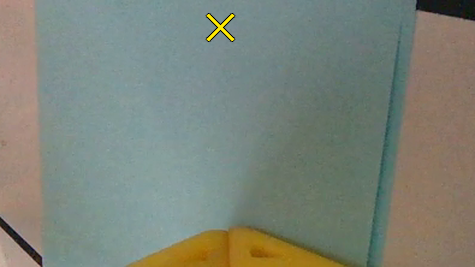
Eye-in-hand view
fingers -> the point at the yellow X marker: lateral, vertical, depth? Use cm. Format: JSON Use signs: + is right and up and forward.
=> {"right_cm": 0, "up_cm": 4, "forward_cm": 1}
